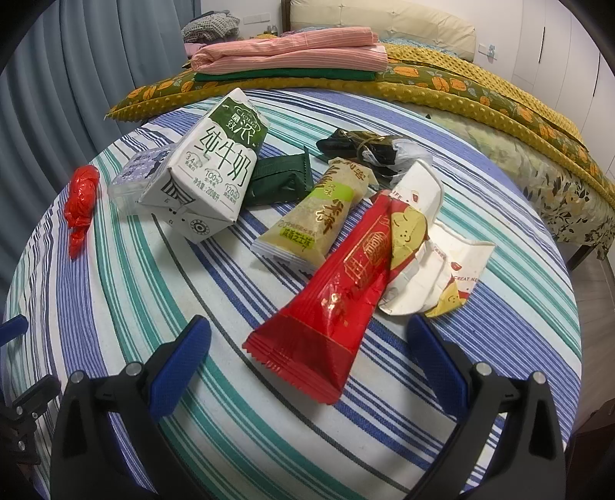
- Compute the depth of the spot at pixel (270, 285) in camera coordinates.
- about 5.0 inches
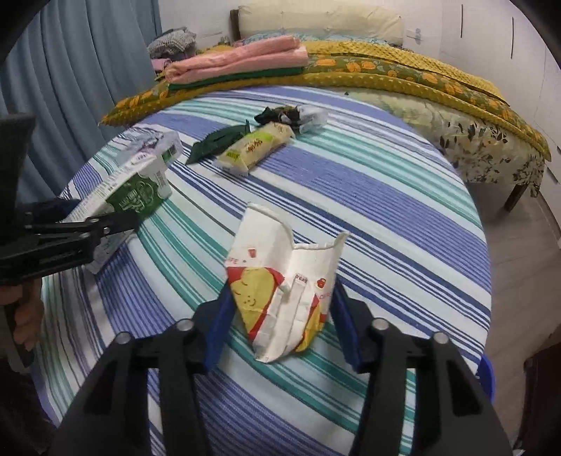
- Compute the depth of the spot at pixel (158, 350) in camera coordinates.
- about 2.5 inches
